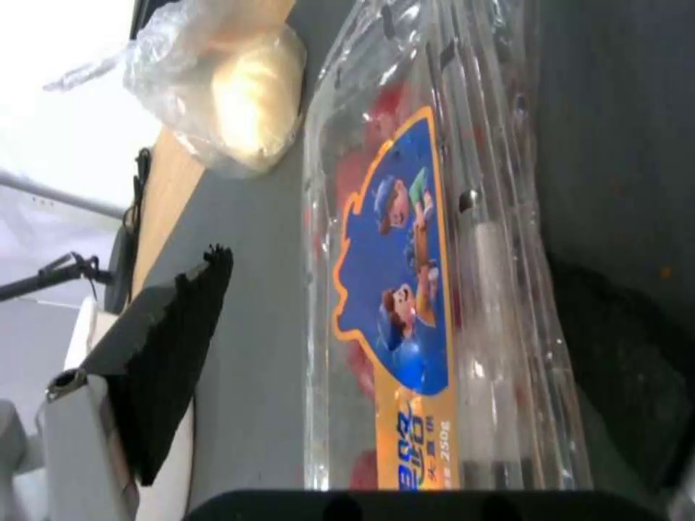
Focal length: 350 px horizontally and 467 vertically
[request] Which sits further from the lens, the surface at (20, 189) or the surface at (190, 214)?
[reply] The surface at (20, 189).
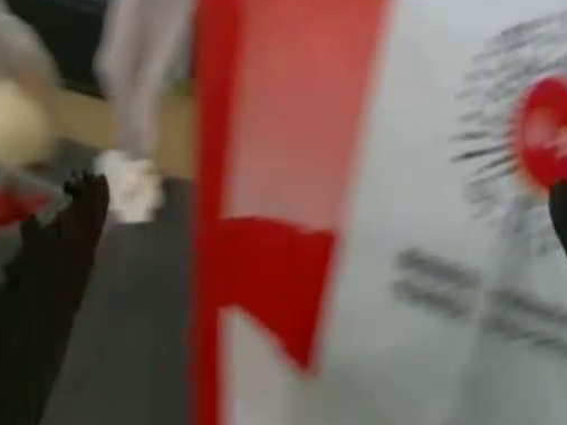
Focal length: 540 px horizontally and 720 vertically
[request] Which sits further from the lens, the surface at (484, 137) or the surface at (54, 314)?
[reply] The surface at (484, 137).
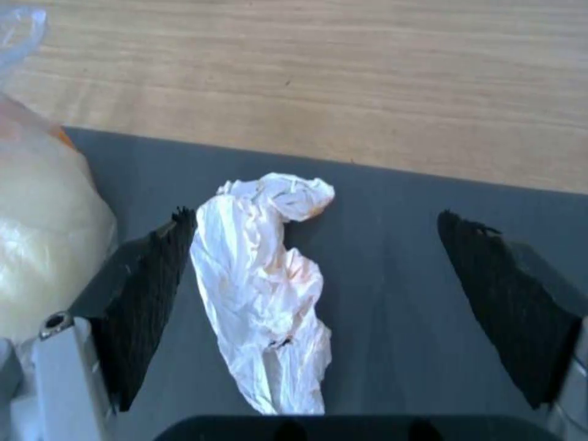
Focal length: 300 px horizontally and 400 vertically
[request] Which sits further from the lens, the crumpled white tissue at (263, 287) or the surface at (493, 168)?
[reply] The surface at (493, 168).
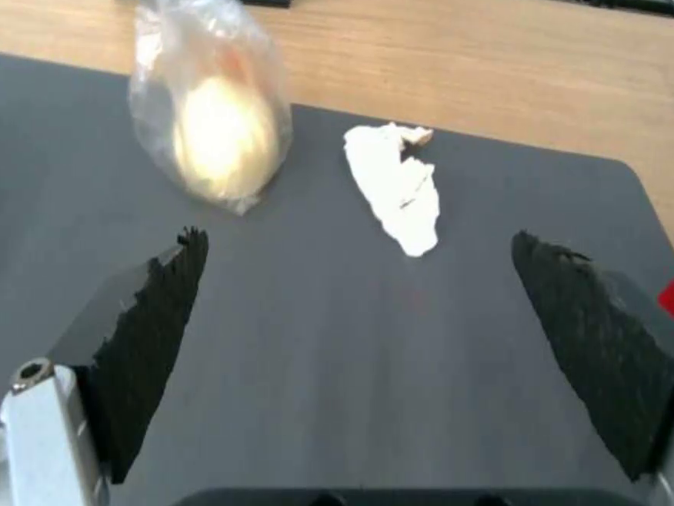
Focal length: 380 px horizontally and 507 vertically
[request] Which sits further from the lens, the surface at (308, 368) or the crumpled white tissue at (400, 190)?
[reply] The crumpled white tissue at (400, 190).
